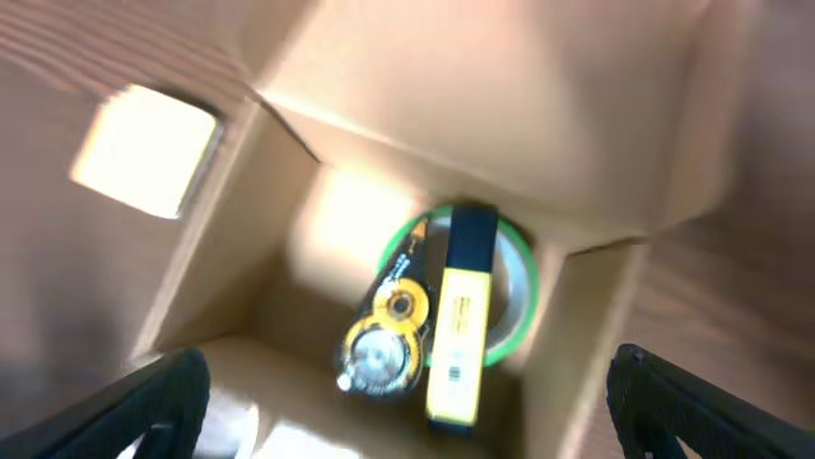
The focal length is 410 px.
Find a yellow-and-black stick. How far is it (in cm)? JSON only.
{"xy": [459, 320], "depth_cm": 21.4}
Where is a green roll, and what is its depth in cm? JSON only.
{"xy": [516, 273], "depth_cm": 22.9}
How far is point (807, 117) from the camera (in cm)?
28.0
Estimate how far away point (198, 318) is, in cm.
22.1
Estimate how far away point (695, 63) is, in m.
0.186
